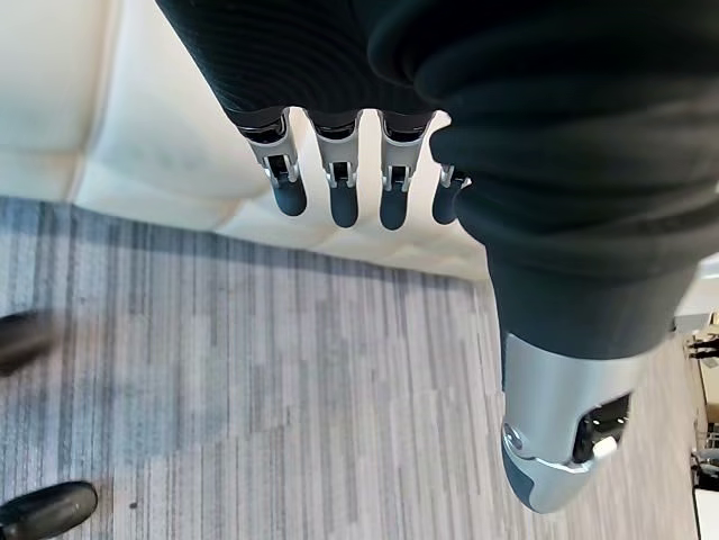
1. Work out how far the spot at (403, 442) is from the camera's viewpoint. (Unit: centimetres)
The camera is 96.9 cm from the spot at (403, 442).
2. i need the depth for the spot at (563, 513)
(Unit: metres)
The spot at (563, 513) sits about 1.648 m away.
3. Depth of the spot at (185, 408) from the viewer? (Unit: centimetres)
Around 60.1 cm.
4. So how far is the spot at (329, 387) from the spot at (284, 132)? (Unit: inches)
Somewhere around 29.1 in.
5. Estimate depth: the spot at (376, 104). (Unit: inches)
3.4 in or so.
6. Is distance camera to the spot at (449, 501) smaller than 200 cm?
Yes.
